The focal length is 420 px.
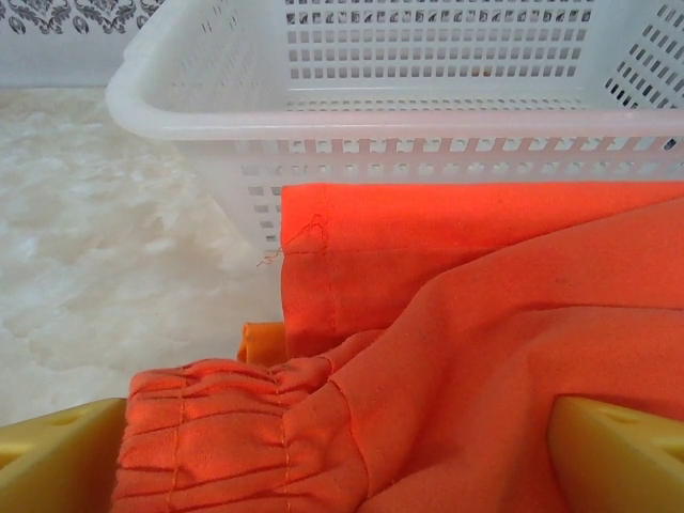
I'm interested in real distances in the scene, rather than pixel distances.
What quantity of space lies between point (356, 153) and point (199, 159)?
2.45 inches

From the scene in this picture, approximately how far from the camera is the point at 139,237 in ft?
0.841

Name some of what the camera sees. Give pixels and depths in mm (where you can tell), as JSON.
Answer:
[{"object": "white lattice basket", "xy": [428, 118], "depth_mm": 145}, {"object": "gathered elastic waistband", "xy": [214, 422]}, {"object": "orange shorts", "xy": [481, 353], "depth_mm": 101}]

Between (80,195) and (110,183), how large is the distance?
0.81 inches

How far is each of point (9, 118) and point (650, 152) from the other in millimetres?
459

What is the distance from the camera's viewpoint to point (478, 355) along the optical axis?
0.101 meters

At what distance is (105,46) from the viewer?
40.6 cm

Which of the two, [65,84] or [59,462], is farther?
[65,84]

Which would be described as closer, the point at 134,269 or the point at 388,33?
the point at 134,269

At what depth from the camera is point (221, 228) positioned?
0.262m

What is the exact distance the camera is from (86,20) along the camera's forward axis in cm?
39.0

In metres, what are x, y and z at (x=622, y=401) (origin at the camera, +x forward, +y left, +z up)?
(0.089, -0.060, -0.030)

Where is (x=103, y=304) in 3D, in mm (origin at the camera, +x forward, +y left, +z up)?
(222, 127, -23)

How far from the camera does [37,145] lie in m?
0.328

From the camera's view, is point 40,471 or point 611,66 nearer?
point 40,471

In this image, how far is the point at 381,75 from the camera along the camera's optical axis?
367 mm

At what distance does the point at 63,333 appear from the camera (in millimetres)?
210

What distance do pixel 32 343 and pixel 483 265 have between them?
21.8cm
